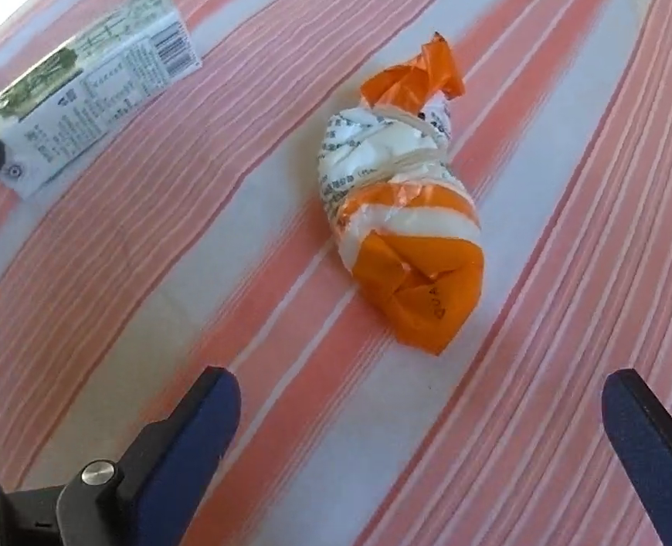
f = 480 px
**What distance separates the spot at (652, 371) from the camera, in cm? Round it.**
I'd estimate 13 cm.

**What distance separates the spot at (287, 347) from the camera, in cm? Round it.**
I'd estimate 16 cm.

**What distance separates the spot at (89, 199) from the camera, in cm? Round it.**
I'd estimate 20 cm.

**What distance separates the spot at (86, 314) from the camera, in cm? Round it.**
I'd estimate 18 cm.

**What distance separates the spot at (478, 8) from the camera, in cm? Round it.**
I'd estimate 22 cm.

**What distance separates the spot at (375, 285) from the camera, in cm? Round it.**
I'd estimate 14 cm.

